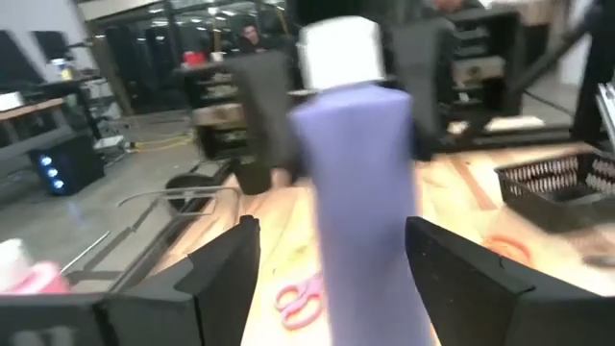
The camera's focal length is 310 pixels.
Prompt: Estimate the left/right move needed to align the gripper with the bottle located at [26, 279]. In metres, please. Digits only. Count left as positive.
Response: +0.207

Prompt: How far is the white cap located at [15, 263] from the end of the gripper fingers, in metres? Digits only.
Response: 0.236

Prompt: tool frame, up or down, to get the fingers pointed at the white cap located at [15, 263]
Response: down

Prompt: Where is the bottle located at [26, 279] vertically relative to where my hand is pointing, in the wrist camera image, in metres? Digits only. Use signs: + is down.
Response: +0.085

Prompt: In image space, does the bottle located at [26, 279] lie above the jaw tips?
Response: no

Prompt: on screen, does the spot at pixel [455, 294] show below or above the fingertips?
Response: below

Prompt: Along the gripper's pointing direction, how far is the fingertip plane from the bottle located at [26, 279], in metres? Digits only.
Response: 0.080

